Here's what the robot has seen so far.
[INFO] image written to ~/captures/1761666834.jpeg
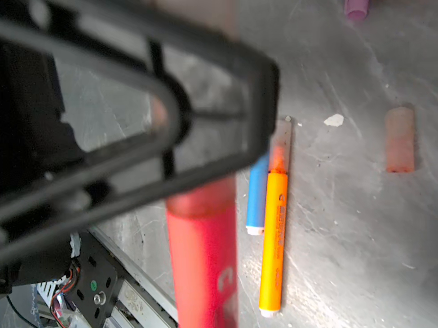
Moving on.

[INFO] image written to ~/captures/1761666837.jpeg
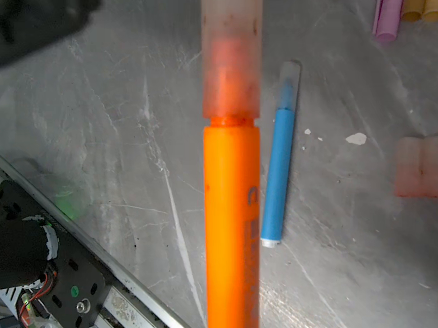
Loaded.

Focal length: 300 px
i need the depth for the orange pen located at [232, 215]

Around 74 mm.

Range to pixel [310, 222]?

Roughly 223 mm.

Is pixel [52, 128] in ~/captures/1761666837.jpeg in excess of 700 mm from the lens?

No

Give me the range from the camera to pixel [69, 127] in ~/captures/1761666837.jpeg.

Looks like 355 mm.

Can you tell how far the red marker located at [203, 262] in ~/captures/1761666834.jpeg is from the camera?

That's 62 mm.

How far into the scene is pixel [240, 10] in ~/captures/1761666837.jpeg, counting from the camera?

Looks like 70 mm.

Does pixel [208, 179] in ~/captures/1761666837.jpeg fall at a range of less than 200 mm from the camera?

Yes

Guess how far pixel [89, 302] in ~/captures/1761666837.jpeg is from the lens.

About 287 mm.

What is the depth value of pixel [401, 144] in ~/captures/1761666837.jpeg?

I'd say 197 mm.

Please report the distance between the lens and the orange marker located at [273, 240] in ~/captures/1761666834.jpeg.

I'd say 216 mm.

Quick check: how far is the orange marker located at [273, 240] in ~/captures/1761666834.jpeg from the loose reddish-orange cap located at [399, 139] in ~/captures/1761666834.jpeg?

Just about 101 mm.

